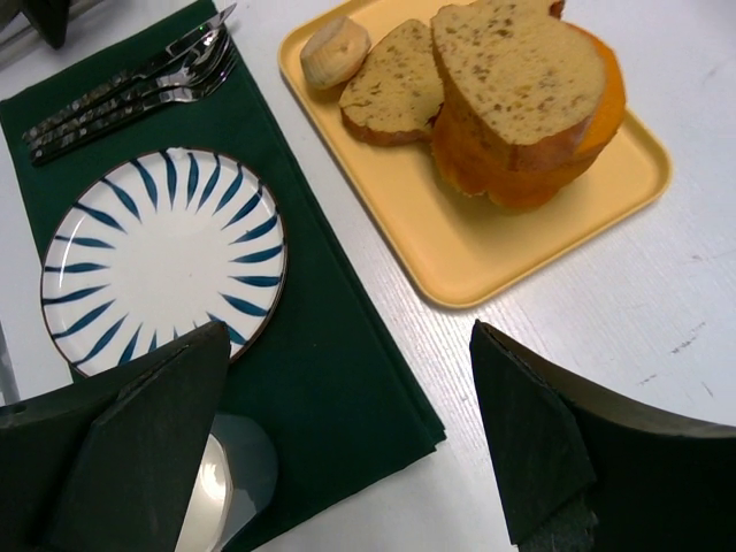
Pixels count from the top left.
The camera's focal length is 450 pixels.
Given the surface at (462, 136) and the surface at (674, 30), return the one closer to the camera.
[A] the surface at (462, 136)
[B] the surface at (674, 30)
A

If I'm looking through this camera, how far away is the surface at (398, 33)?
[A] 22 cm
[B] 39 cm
B

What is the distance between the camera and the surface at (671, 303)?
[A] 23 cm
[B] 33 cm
B

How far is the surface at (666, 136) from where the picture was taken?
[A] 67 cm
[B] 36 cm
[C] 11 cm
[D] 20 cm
B

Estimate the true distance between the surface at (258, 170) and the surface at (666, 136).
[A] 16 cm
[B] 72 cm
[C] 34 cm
C

